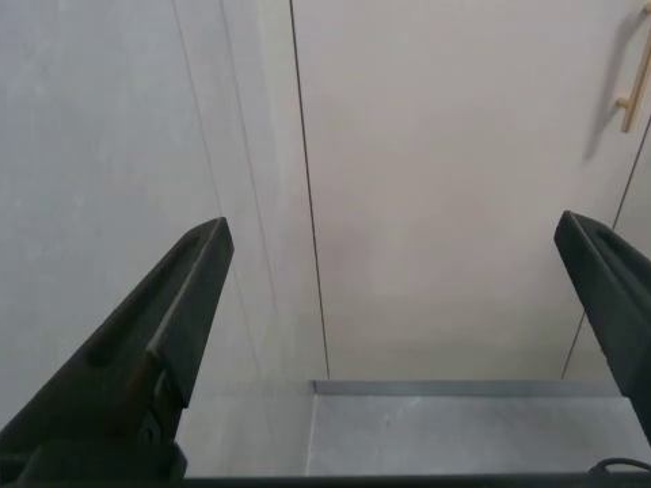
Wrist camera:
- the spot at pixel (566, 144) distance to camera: 54.3 cm.
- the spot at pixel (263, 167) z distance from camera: 52.3 cm.
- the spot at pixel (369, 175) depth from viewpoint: 61.8 cm.
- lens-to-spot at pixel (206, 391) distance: 37.9 cm.
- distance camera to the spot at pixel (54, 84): 21.9 cm.
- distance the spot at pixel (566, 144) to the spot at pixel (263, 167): 38.2 cm.
